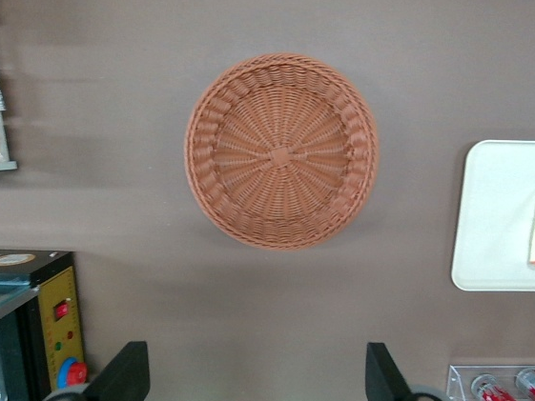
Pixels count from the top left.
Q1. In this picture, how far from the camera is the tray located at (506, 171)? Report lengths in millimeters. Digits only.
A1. 625

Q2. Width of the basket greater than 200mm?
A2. yes

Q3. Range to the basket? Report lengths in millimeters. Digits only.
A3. 598

